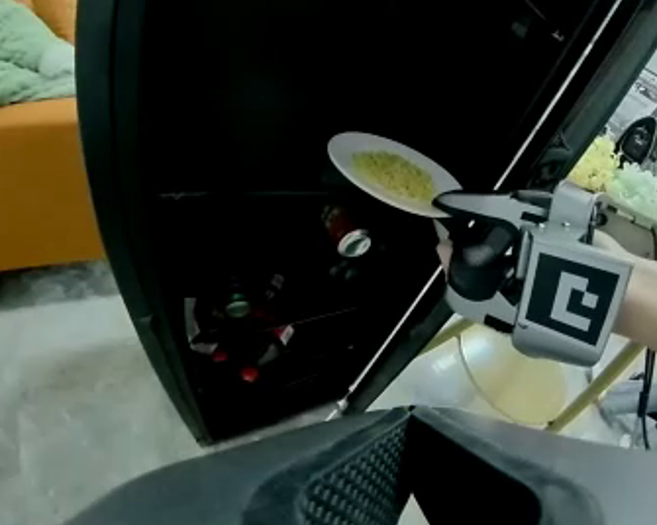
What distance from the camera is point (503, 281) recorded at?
17.8cm

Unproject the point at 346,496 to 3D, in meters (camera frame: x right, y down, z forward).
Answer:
(0.002, 0.065, 0.070)

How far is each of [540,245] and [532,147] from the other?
7.18 inches

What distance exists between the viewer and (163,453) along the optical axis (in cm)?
59.2

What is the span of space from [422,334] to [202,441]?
0.509 m

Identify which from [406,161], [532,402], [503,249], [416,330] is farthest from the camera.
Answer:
[532,402]

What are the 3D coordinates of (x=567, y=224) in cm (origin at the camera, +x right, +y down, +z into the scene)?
(14.5, -2.5, 14.4)

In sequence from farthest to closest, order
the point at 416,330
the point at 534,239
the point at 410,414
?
1. the point at 416,330
2. the point at 534,239
3. the point at 410,414

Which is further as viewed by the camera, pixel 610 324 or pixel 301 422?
pixel 301 422

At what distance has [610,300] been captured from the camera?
4.07 inches

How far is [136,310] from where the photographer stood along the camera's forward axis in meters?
0.243

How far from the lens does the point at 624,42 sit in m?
0.140

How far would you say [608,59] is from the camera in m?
0.156

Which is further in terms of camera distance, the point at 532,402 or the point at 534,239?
the point at 532,402

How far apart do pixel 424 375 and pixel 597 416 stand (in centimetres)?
89.4

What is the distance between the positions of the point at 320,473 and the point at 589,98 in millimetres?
337

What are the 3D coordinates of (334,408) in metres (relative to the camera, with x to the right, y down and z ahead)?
(0.003, 0.392, 0.758)

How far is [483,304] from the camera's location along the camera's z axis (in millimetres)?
184

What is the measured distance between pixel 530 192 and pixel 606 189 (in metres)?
0.421

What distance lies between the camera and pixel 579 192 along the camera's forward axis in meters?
0.143

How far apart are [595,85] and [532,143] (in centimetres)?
8.5

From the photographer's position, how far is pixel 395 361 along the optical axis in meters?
0.518

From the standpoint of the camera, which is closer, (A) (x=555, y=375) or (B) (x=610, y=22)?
(B) (x=610, y=22)
